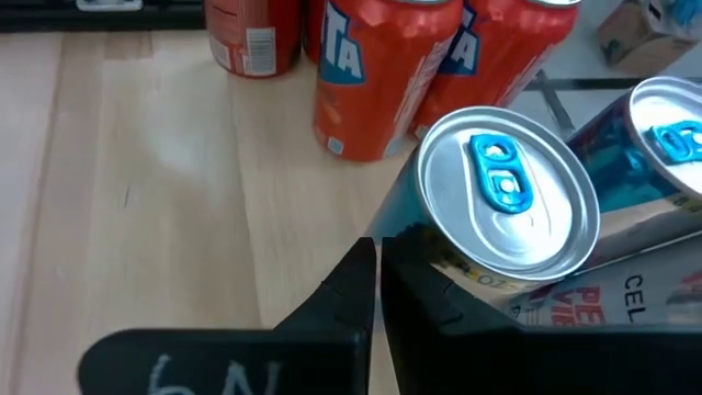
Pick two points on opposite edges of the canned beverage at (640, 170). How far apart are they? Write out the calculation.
Actual span ≈ 5.6 cm
Edges: (631, 90), (650, 247)
Span in pixels = √((650 − 631)² + (247 − 90)²) = 158 px
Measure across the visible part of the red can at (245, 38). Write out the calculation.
Actual span ≈ 5.9 cm
Edges: (210, 38), (299, 38)
Span in pixels = 299 − 210 = 89 px
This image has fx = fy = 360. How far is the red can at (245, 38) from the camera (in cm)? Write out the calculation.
Distance = focal length × actual span ÷ span in pixels = 360 × 5.9 ÷ 89 = 23.9 cm
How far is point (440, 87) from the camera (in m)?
0.209
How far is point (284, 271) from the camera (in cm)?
20.9
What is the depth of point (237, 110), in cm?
25.2
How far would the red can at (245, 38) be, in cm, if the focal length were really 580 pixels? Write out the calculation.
Distance = focal length × actual span ÷ span in pixels = 580 × 5.9 ÷ 89 = 38.4 cm
